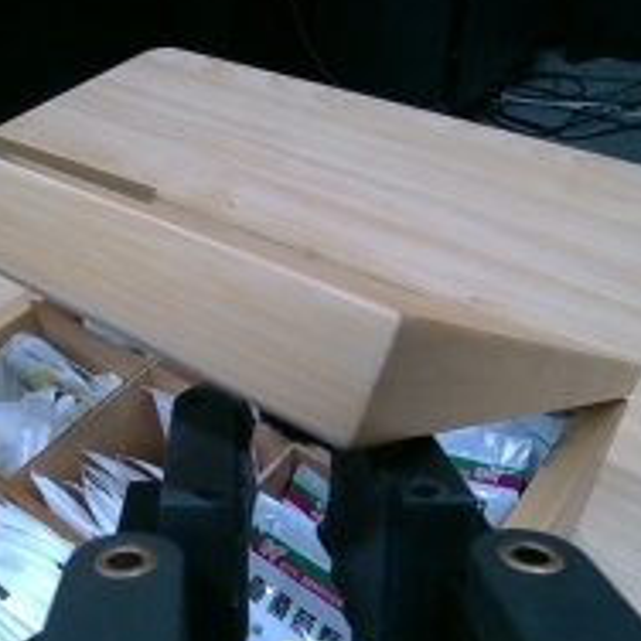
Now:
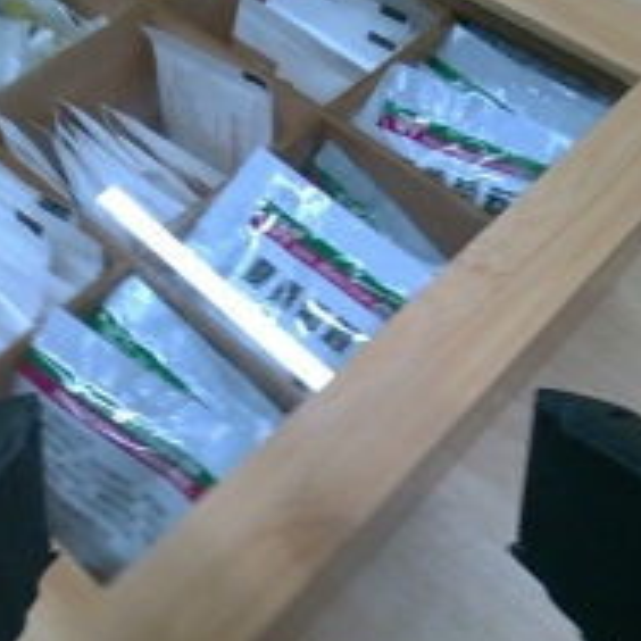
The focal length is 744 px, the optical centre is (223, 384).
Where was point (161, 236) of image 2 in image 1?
hidden
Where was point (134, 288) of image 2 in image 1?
hidden
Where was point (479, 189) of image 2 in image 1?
hidden
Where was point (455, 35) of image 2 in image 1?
hidden
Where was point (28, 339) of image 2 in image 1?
out of view
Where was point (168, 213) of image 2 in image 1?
hidden
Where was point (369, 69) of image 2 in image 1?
hidden
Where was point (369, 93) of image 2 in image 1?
hidden
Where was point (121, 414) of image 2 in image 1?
out of view
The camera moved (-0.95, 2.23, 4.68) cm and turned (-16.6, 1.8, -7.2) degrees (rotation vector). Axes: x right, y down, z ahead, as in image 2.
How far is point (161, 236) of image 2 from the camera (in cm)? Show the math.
Same point in image 1: hidden, so can't triangulate
Estimated depth: about 17.9 cm
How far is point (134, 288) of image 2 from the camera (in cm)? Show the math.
Same point in image 1: hidden, so can't triangulate
Estimated depth: about 17.1 cm
